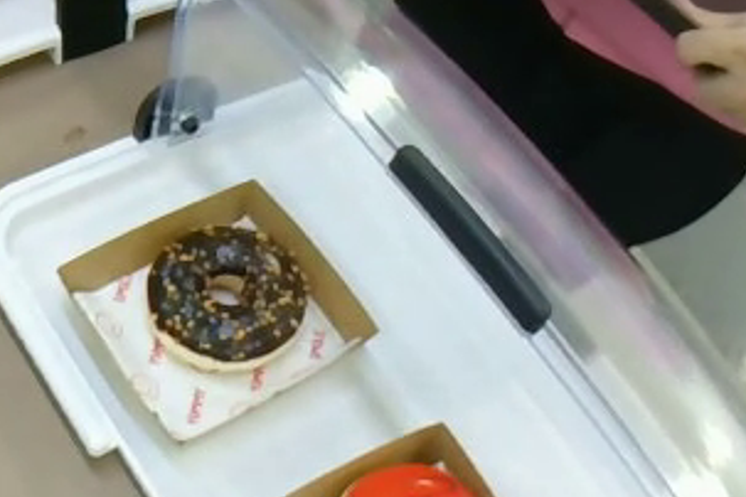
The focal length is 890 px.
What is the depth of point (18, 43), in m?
0.58
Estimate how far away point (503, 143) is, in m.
0.40
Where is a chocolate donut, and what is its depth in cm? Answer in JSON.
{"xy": [227, 289], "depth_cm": 51.0}
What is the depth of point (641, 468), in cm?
33.3
